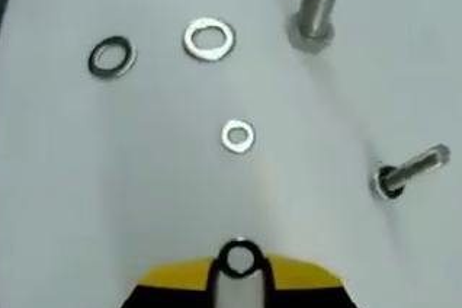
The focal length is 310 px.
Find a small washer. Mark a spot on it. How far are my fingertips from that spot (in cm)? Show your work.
Where the fingertips would meet: pixel (238, 263), depth ≈ 12.5 cm
Small washer: pixel (205, 54), depth ≈ 19.4 cm
Forward = object depth - fingertip depth = 19.4 - 12.5 = 6.9 cm
Right of the fingertips ≈ -1.9 cm
Down from the fingertips ≈ -10.5 cm
Total distance = sqrt(forward^2 + right^2 + down^2) = sqrt(6.9^2 + (-1.9)^2 + (-10.5)^2) = 12.7 cm
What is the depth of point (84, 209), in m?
0.16
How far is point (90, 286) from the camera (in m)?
0.14
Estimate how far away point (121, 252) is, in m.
0.15
